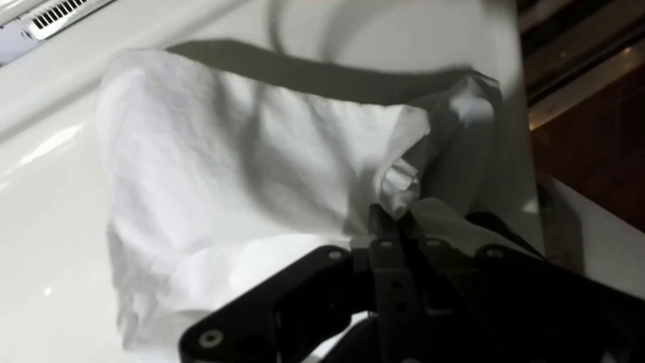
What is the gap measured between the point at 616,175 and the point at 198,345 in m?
2.296

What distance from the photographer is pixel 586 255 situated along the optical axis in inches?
31.20

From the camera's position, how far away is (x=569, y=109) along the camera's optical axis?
163.2cm

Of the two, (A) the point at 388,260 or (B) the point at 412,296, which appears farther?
(A) the point at 388,260

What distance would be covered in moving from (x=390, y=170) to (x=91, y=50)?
0.680 feet

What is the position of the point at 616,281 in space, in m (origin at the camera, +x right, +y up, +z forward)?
(0.580, -0.195, 0.735)

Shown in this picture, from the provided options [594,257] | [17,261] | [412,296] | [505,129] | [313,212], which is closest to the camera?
[412,296]

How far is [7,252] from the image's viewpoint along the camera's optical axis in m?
0.256

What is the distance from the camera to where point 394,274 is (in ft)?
0.338

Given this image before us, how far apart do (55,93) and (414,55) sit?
0.780 feet

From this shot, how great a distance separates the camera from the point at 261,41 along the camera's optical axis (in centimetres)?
23.6

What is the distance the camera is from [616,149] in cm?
174.8

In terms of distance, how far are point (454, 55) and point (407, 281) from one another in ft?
0.720

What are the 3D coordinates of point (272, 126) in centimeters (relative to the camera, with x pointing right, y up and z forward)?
(-2.5, 2.8, 17.8)

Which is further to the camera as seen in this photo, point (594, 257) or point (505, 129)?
point (594, 257)

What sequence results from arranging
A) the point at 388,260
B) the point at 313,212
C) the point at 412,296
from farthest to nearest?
1. the point at 313,212
2. the point at 388,260
3. the point at 412,296

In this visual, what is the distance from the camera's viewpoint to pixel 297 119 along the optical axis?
0.177 meters

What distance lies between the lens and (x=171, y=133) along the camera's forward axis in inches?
6.88

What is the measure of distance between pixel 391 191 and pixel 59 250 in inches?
9.65

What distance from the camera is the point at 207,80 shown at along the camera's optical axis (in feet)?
0.579

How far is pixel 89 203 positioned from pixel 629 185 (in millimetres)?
2374

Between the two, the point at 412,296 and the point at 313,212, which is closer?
the point at 412,296

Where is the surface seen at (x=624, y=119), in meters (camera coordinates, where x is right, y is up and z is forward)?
(1.348, 0.288, 1.665)
